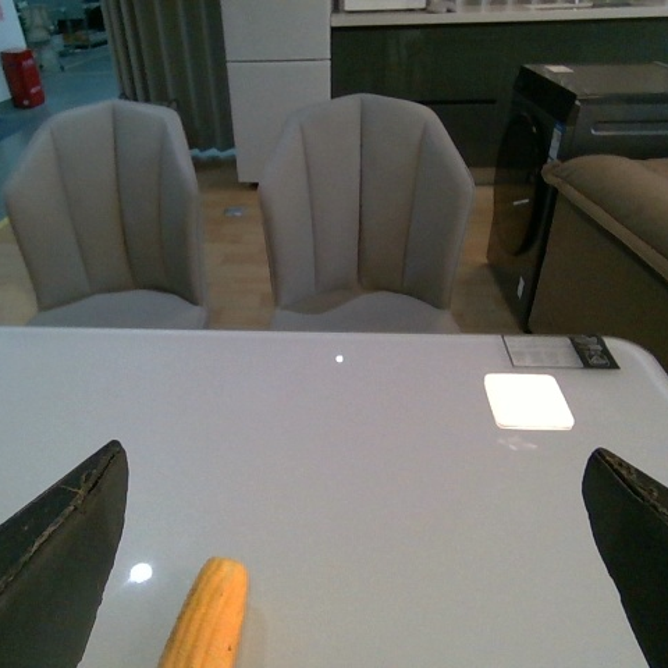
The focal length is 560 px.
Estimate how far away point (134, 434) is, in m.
0.625
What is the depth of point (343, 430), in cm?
62.6
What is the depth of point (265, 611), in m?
0.433
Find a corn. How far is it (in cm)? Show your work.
Position in the image: (208, 614)
Edges: (182, 610), (243, 623)
Apparent size = √((243 - 182)² + (623 - 610)²) = 62 px
Real size ≈ 4.4 cm
Depth = focal length · real size / apparent size = 560 · 4.4 / 62 = 39.7 cm
